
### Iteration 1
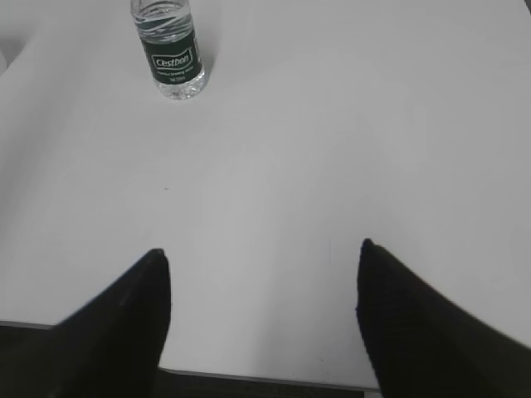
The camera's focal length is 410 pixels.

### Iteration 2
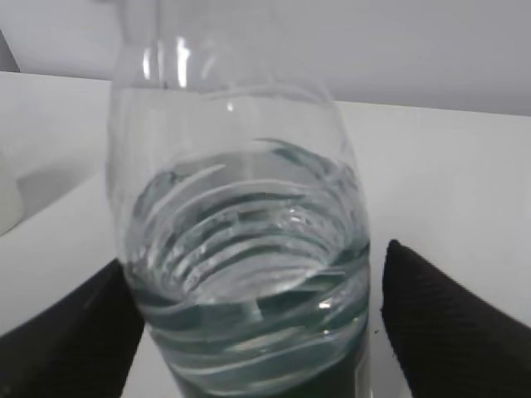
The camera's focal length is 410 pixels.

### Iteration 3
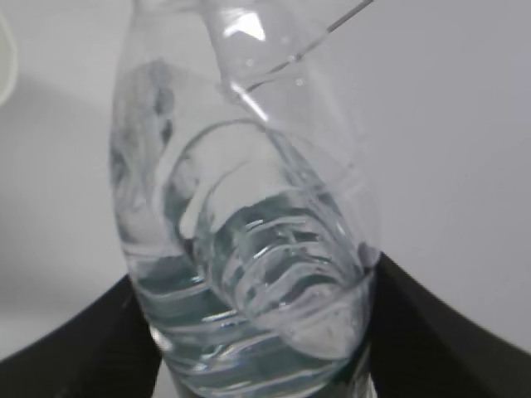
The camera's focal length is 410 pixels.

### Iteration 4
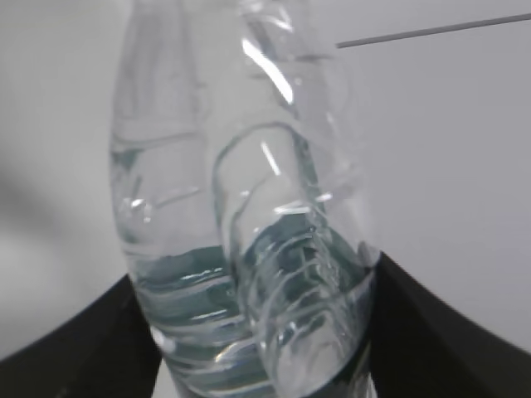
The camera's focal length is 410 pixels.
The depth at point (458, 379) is 2.4 in.
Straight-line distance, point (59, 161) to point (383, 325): 8.3 in.
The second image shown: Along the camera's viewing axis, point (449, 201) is 10.1 in out.
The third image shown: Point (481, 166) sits 12.5 in from the camera.
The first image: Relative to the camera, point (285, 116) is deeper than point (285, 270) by 4.3 in.
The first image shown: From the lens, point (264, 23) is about 22.5 in away.
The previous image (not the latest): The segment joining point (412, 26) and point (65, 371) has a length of 15.2 in.
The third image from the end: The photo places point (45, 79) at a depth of 24.3 in.
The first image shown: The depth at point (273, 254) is 14.4 in.
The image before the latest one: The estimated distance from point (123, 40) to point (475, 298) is 15.2 in.
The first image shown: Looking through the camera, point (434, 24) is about 21.9 in away.
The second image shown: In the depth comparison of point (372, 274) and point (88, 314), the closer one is point (88, 314).
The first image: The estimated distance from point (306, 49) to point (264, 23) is 3.3 in.
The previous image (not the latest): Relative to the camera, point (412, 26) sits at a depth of 14.5 in.
